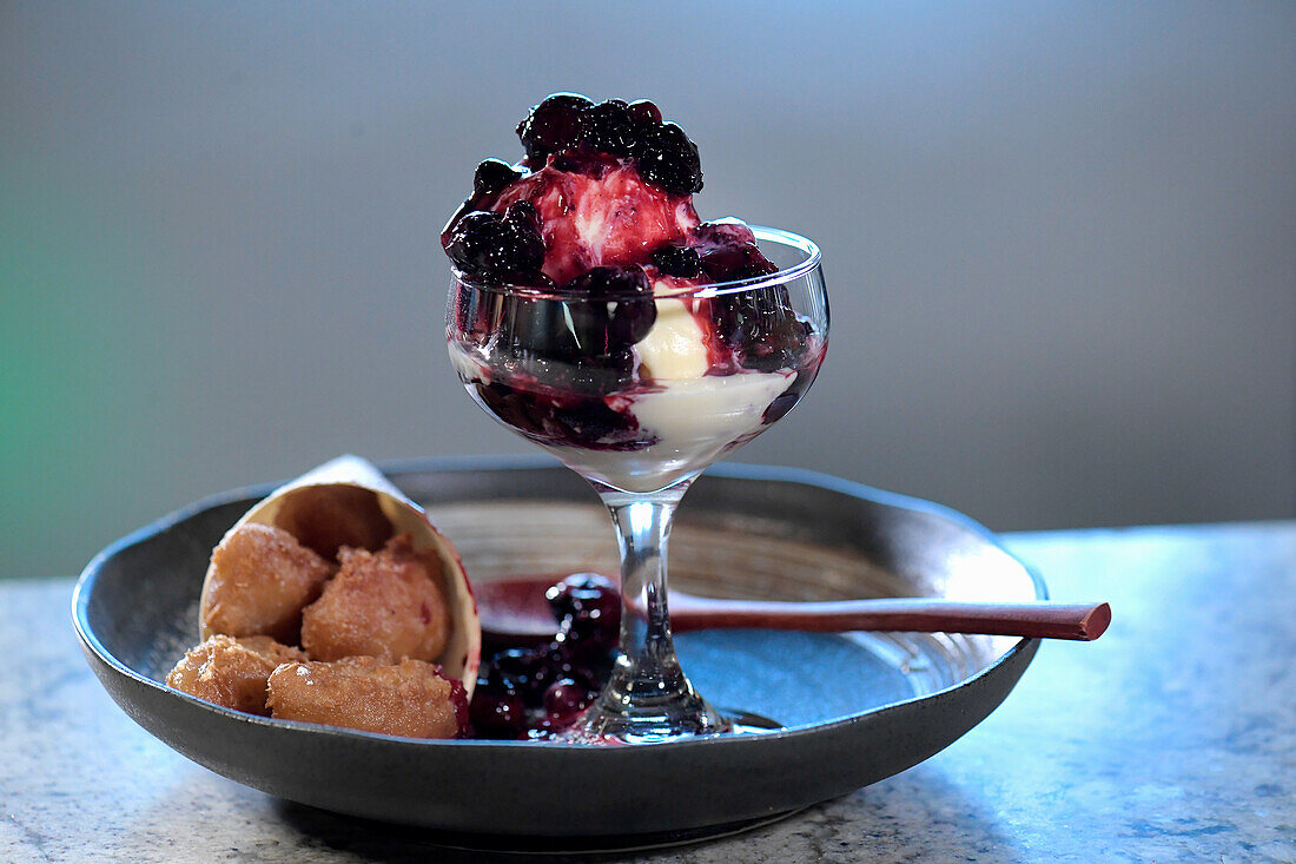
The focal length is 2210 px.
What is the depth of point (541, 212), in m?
0.521
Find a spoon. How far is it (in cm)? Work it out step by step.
Location: (805, 617)
Edge pixels: (478, 606), (1111, 617)
Size in pixels = √((1111 − 478)² + (617 − 606)²) = 633 px
Actual size ≈ 16.9 cm
Distance = focal length × actual size / size in pixels = 2210 × 16.9 / 633 = 59.0 cm
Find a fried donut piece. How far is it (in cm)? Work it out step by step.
Location: (368, 696)
Edge pixels: (270, 687), (464, 706)
Size in pixels = √((464 − 270)² + (706 − 687)²) = 195 px
Actual size ≈ 4.6 cm
Distance = focal length × actual size / size in pixels = 2210 × 4.6 / 195 = 52.1 cm
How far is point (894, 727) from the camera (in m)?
0.494
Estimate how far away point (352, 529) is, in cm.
59.0
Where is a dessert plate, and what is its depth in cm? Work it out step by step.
Location: (734, 668)
Edge pixels: (104, 675), (1037, 645)
Size in pixels = √((1037 − 104)² + (675 − 645)²) = 933 px
Actual size ≈ 24.9 cm
Distance = focal length × actual size / size in pixels = 2210 × 24.9 / 933 = 59.0 cm
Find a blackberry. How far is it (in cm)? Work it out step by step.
Location: (496, 243)
Edge pixels: (445, 249), (540, 237)
Size in pixels = √((540 − 445)² + (249 − 237)²) = 96 px
Actual size ≈ 2.2 cm
Distance = focal length × actual size / size in pixels = 2210 × 2.2 / 96 = 50.6 cm
